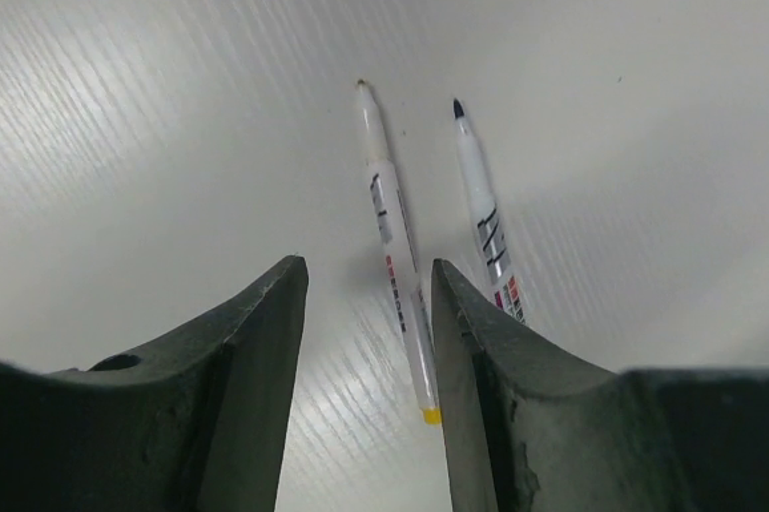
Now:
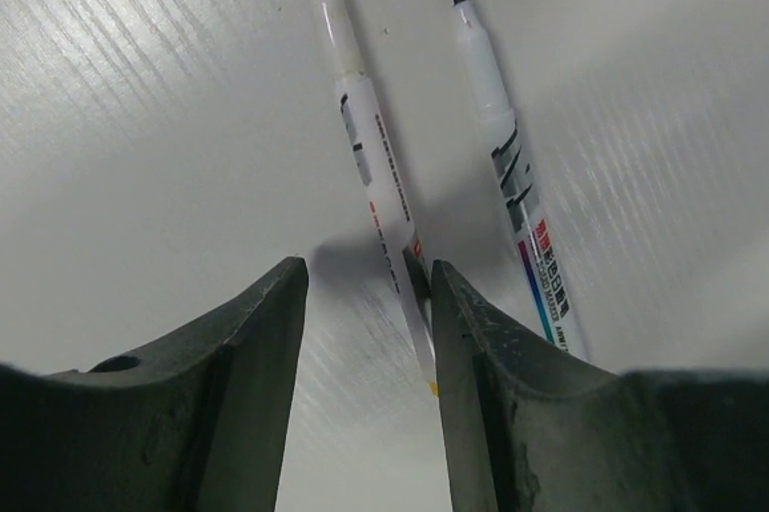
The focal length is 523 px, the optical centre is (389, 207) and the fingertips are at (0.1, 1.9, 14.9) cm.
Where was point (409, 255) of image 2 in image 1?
[415, 300]
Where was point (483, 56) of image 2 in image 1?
[474, 155]
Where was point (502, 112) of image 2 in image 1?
[486, 195]
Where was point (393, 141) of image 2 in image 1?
[406, 211]
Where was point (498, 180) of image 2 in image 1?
[481, 244]
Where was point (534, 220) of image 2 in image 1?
[506, 275]
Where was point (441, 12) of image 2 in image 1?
[445, 123]
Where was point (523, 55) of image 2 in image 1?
[500, 157]
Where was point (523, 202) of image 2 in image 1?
[499, 262]
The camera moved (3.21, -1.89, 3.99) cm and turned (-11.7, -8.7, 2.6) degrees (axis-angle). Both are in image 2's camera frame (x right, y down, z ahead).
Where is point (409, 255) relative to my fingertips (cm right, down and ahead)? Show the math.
Match in image 1: (415, 300)
Lens distortion: small
Corrected for the turn = (415, 300) rotated by (11.7, 8.7, -2.6) degrees = (497, 190)
Shift in x = 497 - 409 = 88 px
Pixels from centre = 497 - 389 = 108 px
Depth = (focal length * move right - pixels from centre * move ahead) / shift = (523 * 3.21 - 108 * 3.99) / 88 = (1678.83 - 430.92) / 88 = 1247.91 / 88 = 14.2 cm
Right of the camera = (x - centre x) * depth / focal length = (409 - 389) * 14.2 / 523 = 0.5 cm
Down from the camera = (y - centre y) * depth / focal length = (255 - 207) * 14.2 / 523 = 1.3 cm
From the fingertips = (right, down, depth) - fingertips = (0.5, 1.3, 14.2) - (0.1, 1.9, 14.9) = (0.4, -0.6, -0.7) cm
Between the fingers? yes
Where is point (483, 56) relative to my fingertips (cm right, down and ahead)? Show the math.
Match in image 1: (474, 155)
Lens distortion: small
Corrected for the turn = (474, 155) rotated by (11.7, 8.7, -2.6) degrees = (559, 33)
Shift in x = 559 - 483 = 76 px
Pixels from centre = 559 - 389 = 170 px
Depth = (focal length * move right - pixels from centre * move ahead) / shift = (523 * 3.21 - 170 * 3.99) / 76 = (1678.83 - 678.3) / 76 = 1000.53 / 76 = 13.2 cm
Right of the camera = (x - centre x) * depth / focal length = (483 - 389) * 13.2 / 523 = 2.4 cm
Down from the camera = (y - centre y) * depth / focal length = (56 - 207) * 13.2 / 523 = -3.8 cm
From the fingertips = (right, down, depth) - fingertips = (2.4, -3.8, 13.2) - (0.1, 1.9, 14.9) = (2.3, -5.7, -1.7) cm
Between the fingers? no
